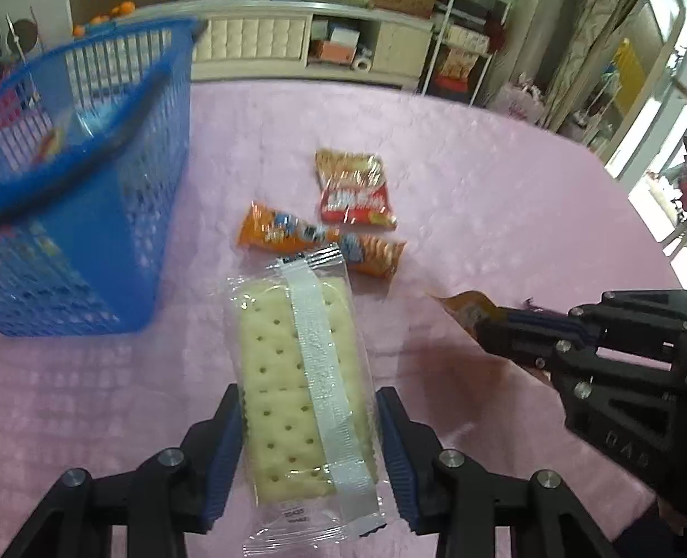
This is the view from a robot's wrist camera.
The point at (144, 356) is at a depth of 6.2 in.
The point at (341, 113) is at a depth of 14.2 in.
The point at (567, 480) is at a depth of 6.2 in.
The point at (396, 372) is at a depth of 7.2 in.
The point at (65, 331) is at a depth of 5.8 in.
The point at (489, 138) is at a depth of 16.2 in.
The image puts the point at (223, 523) at a depth of 4.7 in.
